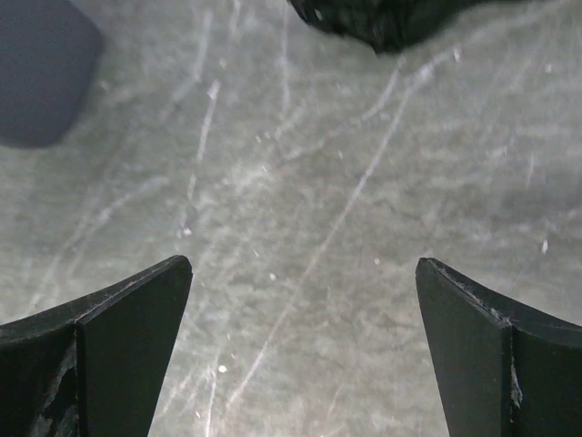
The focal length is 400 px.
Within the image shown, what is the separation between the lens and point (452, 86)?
0.346 metres

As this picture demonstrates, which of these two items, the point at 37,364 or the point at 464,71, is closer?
the point at 37,364

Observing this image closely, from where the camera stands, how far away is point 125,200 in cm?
46.7

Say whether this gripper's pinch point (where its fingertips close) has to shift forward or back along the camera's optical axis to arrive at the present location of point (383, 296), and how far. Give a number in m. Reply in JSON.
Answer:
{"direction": "forward", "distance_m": 0.176}

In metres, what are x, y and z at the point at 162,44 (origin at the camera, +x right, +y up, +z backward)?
(-0.163, 0.222, -0.512)

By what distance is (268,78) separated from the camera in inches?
16.95

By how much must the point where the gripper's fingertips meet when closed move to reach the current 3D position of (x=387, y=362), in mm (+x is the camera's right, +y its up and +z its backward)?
(73, -97, -161)

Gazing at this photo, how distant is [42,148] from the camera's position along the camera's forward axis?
55.1 centimetres

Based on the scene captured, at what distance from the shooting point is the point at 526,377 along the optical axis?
7.0 cm

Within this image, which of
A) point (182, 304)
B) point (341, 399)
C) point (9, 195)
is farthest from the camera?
point (9, 195)

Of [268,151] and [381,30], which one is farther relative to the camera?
[268,151]

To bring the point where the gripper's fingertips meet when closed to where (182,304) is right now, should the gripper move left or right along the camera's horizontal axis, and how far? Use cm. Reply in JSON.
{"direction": "left", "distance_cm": 4.4}

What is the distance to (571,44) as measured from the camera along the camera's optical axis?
12.39 inches

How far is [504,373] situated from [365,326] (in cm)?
25.4

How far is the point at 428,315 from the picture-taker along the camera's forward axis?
13.1 cm

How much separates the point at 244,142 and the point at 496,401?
1.224 ft

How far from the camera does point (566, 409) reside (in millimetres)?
58

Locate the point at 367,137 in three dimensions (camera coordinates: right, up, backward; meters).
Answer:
(0.073, 0.077, -0.367)

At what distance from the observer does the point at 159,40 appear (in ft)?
1.694

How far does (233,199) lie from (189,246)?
0.218 ft

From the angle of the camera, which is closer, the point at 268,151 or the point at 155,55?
the point at 268,151

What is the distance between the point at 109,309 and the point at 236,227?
0.989 feet

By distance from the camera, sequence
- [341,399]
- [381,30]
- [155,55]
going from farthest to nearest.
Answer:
1. [155,55]
2. [381,30]
3. [341,399]

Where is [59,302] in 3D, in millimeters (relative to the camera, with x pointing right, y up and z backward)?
(-264, -96, -467)

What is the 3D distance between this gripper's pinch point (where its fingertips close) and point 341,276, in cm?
20.1

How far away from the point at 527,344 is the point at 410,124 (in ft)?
1.024

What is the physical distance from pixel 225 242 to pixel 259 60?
0.207 meters
